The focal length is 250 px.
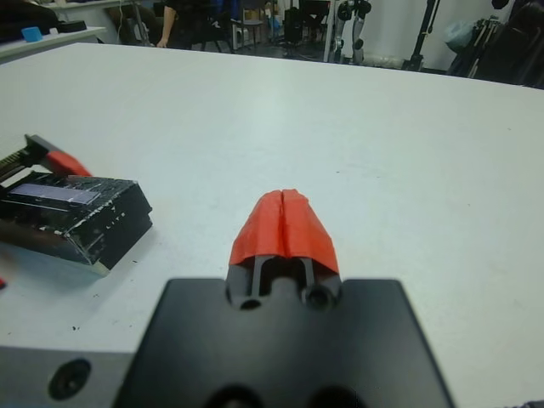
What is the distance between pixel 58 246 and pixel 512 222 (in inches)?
12.63

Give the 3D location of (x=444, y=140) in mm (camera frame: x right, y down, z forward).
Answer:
(205, -99, 315)

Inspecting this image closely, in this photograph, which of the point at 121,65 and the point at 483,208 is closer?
the point at 483,208

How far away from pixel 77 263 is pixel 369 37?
366.6cm

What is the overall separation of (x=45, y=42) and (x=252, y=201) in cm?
109.0

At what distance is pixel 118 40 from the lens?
2594mm

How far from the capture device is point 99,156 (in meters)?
0.270

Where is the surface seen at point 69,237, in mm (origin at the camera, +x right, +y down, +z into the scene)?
(-112, 9, 134)

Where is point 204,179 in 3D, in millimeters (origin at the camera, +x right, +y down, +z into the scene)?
(-72, -38, 240)

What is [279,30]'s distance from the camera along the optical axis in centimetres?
341.4

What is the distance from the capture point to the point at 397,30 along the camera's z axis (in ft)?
9.045

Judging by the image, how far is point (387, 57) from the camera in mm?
2945

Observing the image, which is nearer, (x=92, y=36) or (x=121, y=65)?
(x=121, y=65)

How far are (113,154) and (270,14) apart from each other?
392.9 cm

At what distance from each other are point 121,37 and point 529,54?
11.134 ft

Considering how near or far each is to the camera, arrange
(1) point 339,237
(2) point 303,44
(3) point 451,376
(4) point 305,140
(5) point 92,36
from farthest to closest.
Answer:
(2) point 303,44 > (5) point 92,36 > (4) point 305,140 > (1) point 339,237 > (3) point 451,376

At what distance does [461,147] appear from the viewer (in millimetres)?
301

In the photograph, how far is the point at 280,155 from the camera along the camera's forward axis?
0.907 ft

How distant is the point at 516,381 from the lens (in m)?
0.115

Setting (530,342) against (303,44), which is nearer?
(530,342)

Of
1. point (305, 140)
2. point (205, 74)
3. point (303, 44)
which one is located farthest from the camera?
point (303, 44)

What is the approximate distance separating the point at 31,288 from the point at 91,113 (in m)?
0.309

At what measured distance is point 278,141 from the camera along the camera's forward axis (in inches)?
11.95
